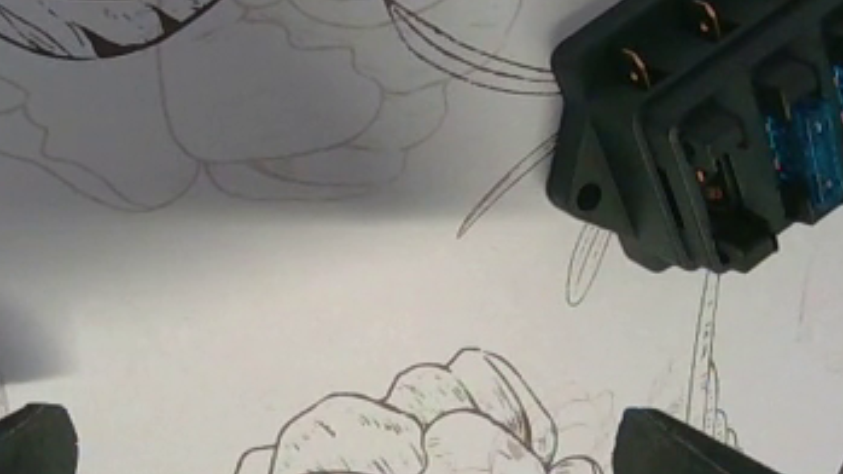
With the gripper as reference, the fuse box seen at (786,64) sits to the right.
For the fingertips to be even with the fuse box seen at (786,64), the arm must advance 2 inches.
